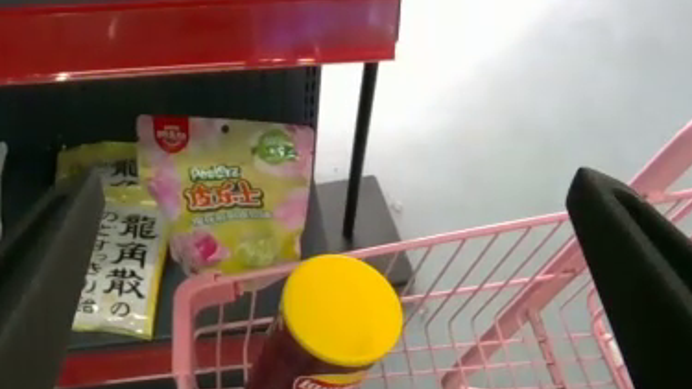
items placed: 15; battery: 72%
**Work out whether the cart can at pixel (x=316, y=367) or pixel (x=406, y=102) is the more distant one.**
Pixel (x=406, y=102), by depth.

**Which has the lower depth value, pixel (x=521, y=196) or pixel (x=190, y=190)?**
Pixel (x=190, y=190) sits closer.

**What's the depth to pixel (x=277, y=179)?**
I'd estimate 0.566 m.

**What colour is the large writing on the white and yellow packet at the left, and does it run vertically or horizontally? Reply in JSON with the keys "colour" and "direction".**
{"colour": "black", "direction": "vertical"}

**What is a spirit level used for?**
A spirit level is used to check whether a surface is perfectly horizontal or vertical.

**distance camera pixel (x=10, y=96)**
About 0.690 m from the camera.

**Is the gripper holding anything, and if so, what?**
The gripper looks open and doesn't seem to be holding anything.

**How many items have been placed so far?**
15 items

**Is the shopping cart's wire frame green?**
No, it's pink.

